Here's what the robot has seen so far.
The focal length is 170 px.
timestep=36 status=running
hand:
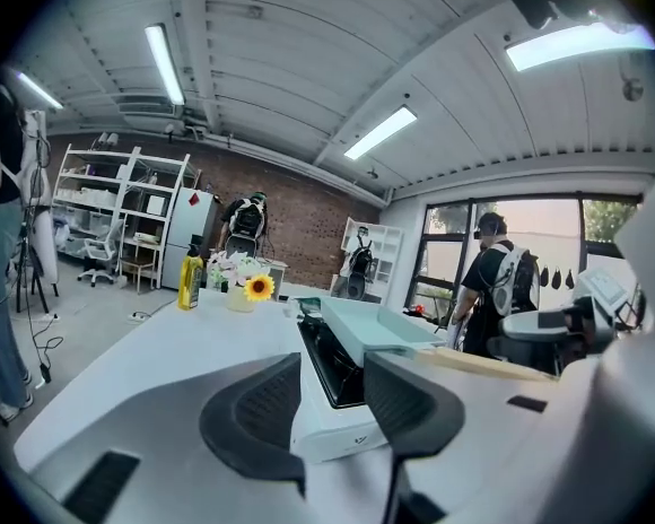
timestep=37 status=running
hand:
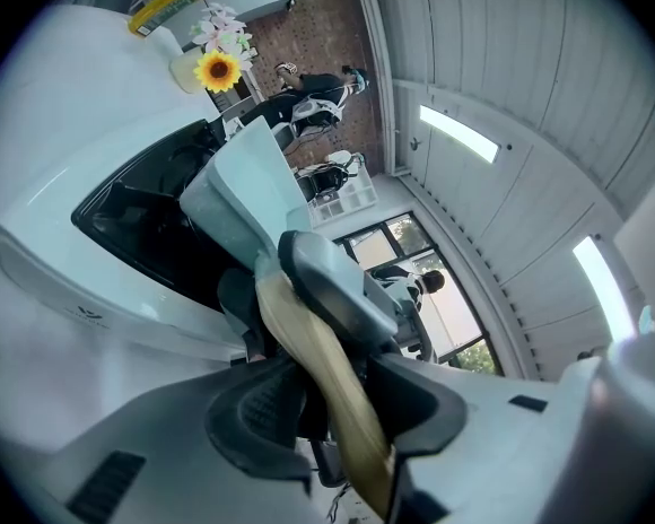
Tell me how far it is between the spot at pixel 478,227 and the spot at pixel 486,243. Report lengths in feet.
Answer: Approx. 0.9 feet.
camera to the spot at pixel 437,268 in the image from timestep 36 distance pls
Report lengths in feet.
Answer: Approx. 9.2 feet.
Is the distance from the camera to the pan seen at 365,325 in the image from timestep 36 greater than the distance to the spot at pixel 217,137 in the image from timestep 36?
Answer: No.
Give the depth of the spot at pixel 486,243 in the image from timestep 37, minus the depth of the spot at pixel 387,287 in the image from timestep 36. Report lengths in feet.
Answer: -4.0 feet.
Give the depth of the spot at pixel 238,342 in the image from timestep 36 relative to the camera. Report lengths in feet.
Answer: Approx. 1.1 feet.
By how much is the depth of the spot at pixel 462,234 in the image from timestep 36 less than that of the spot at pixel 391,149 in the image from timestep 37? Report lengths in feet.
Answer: 1.3 feet.
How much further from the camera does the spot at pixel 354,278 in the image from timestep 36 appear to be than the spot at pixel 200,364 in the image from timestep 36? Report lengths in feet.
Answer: Approx. 8.1 feet.
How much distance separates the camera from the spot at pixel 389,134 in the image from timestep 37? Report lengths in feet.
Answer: Approx. 8.6 feet.
